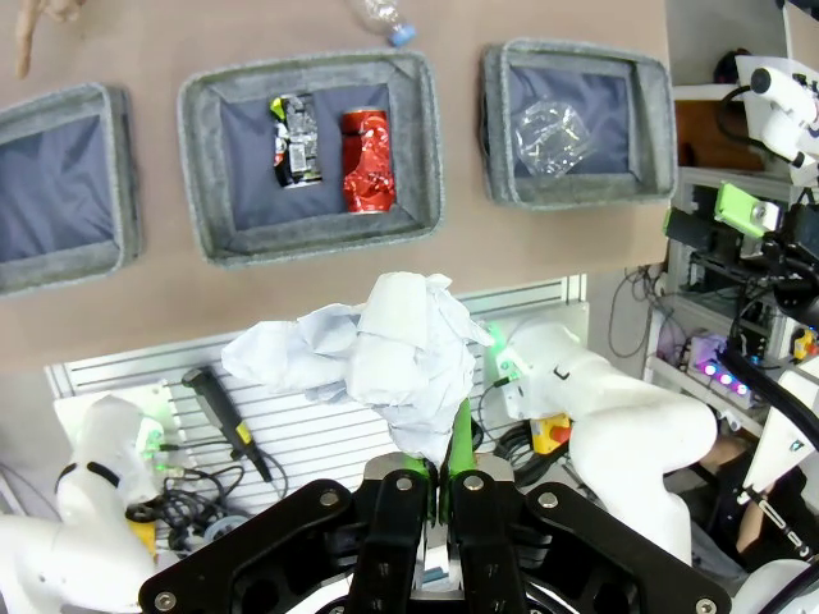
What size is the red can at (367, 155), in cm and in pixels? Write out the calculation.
Physical size ≈ 12.3 cm
Edge pixels: (365, 108), (370, 212)
Apparent size = √((370 - 365)² + (212 - 108)²) = 104 px
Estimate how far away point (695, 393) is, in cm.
178.5
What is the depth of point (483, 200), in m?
0.626
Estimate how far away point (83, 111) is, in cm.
42.8
